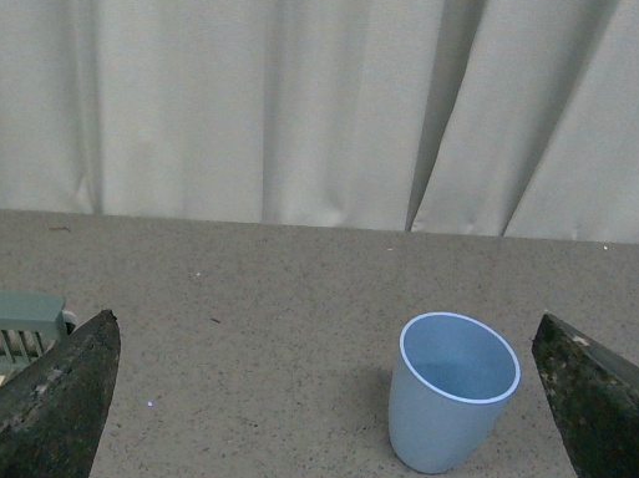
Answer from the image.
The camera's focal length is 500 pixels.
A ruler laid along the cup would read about twelve centimetres.
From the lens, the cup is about thirty-eight centimetres away.
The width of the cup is seven centimetres.
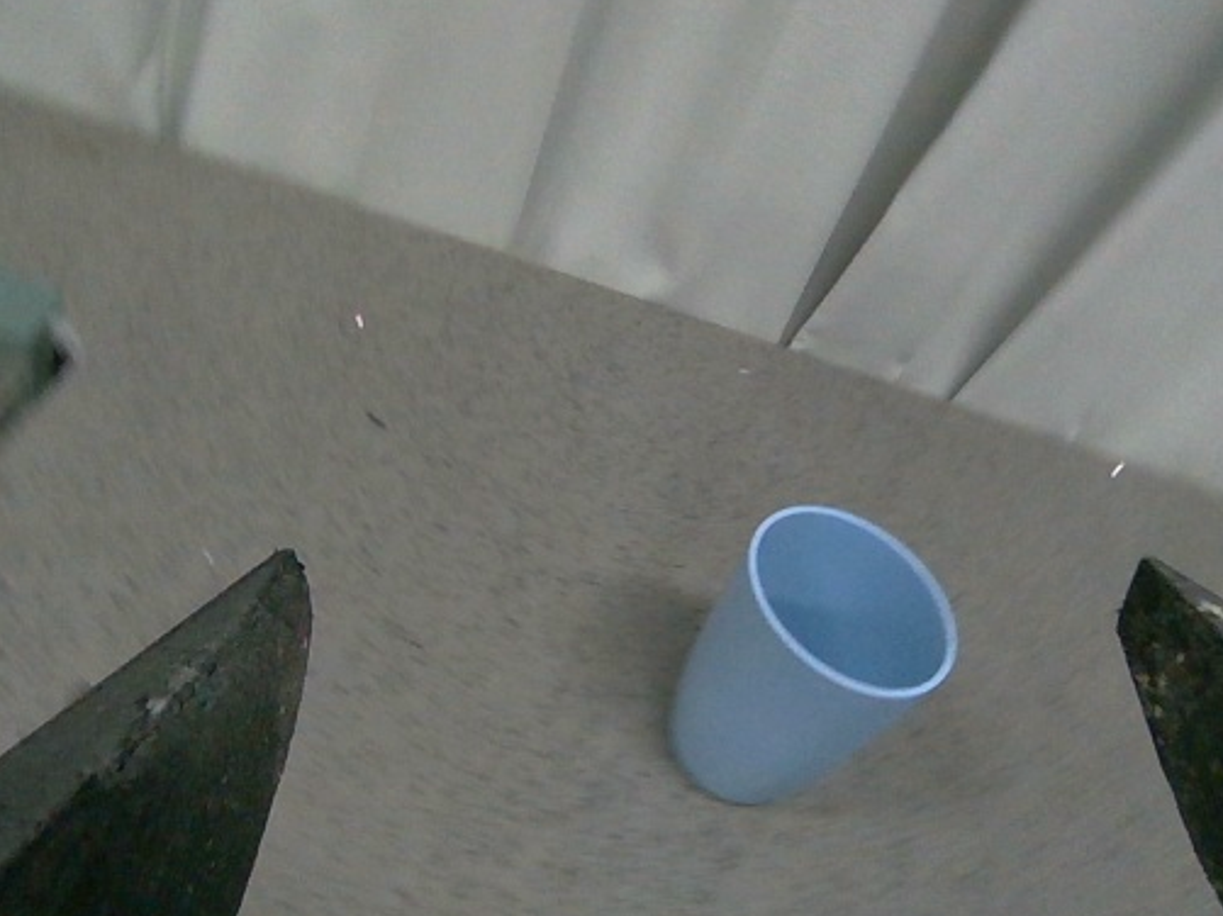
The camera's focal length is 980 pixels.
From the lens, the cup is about thirty-eight centimetres away.
